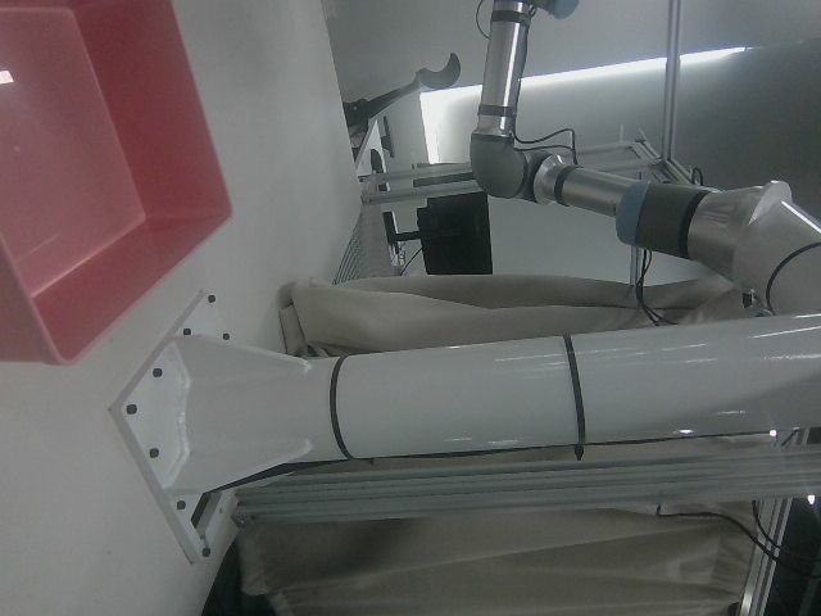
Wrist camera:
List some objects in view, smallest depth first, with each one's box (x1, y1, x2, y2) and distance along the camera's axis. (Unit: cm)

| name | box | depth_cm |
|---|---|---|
| red plastic bin | [0, 0, 231, 363] | 61.3 |
| beige curtain | [240, 276, 752, 616] | 130.7 |

